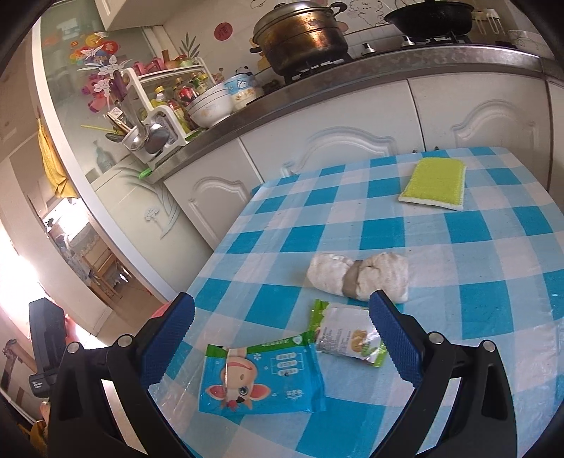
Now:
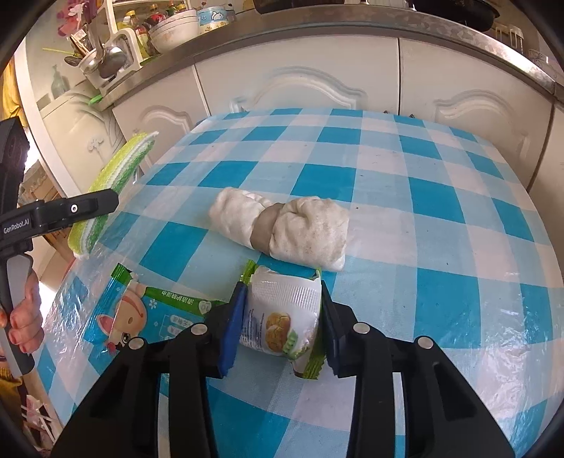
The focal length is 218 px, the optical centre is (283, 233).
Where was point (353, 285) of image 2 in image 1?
[416, 307]
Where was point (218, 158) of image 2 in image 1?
[289, 224]
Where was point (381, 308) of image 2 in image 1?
[438, 318]
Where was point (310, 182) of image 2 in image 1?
[371, 237]
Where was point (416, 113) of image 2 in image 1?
[439, 145]
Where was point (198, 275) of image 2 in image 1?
[303, 321]
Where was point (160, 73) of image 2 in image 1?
[207, 147]
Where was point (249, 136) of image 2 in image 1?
[309, 201]
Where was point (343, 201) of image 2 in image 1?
[399, 247]
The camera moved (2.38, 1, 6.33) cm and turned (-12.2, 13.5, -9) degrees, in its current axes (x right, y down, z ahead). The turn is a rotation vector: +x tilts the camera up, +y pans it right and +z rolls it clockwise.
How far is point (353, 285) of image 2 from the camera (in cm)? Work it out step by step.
In image 1: (416, 307)
Lens distortion: too large to triangulate
Depth by eye: about 13.3 cm
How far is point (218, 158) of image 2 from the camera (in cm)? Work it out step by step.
In image 1: (289, 224)
Lens distortion: too large to triangulate
Depth by eye: about 27.6 cm
